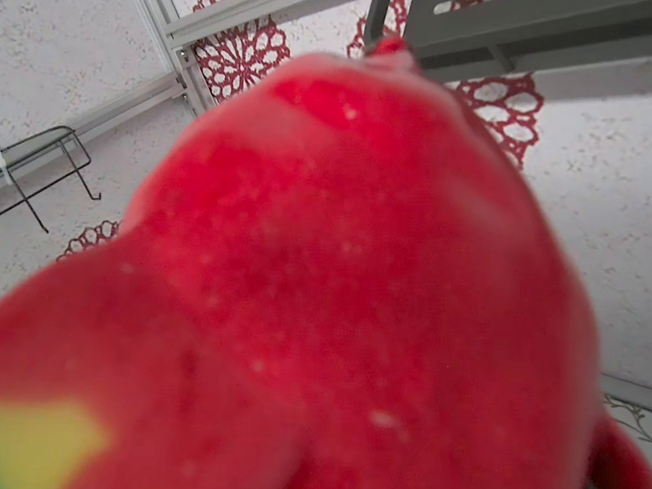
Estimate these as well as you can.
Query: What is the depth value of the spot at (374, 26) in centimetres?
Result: 30.2
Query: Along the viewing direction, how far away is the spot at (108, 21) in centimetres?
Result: 57.8
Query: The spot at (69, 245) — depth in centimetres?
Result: 58.4
